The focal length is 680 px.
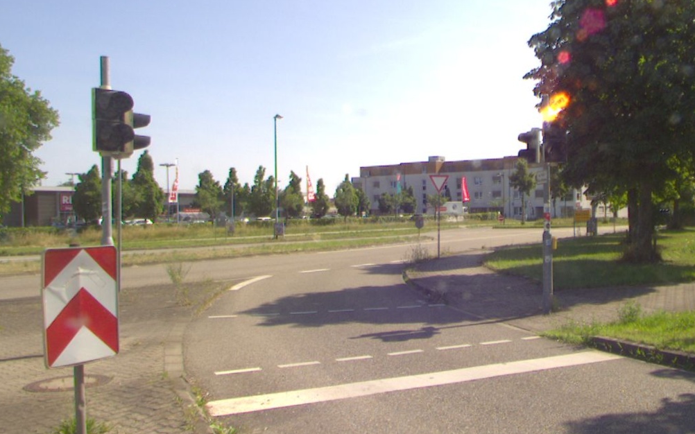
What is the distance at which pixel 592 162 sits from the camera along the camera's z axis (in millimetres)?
17141

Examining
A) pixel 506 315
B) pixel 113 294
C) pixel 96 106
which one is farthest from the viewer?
pixel 506 315

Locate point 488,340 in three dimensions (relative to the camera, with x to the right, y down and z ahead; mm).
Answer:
(1949, 1622, 9161)

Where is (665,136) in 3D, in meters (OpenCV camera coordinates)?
(7.69, -1.86, 15.73)

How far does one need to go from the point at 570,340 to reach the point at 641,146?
8.34m

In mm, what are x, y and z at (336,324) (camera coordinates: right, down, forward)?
(-135, 1643, 10858)

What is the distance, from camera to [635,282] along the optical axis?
14.1 meters

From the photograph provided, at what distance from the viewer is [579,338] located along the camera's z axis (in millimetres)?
8636

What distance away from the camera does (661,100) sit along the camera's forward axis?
53.5ft

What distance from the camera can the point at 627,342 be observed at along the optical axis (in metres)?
8.03

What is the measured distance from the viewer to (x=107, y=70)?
8985 mm

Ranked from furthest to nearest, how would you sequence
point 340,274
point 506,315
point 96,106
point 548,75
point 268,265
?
point 268,265
point 340,274
point 548,75
point 506,315
point 96,106

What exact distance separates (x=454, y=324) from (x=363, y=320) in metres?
1.54

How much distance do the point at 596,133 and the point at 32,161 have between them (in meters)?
40.8

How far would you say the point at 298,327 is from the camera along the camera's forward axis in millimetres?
10714

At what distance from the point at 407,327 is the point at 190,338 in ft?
10.4

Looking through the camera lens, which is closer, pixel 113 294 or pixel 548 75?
pixel 113 294

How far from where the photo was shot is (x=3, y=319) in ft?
37.0

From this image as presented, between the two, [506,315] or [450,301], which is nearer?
[506,315]

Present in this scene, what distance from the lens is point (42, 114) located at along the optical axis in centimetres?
4777

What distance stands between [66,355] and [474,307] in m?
7.00

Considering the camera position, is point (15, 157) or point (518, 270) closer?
point (518, 270)

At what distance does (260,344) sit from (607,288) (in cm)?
822
